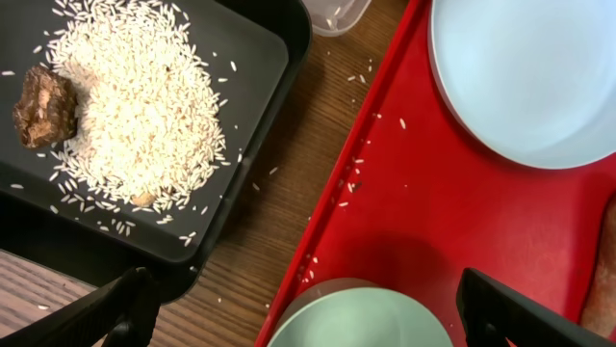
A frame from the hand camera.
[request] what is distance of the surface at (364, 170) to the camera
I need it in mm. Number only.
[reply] 218
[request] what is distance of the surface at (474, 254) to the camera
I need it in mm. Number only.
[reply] 232
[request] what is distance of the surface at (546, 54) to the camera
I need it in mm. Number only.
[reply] 225
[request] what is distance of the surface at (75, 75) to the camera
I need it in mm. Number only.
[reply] 192
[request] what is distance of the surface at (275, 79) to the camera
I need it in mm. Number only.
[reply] 207
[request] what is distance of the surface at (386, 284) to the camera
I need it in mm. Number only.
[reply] 225
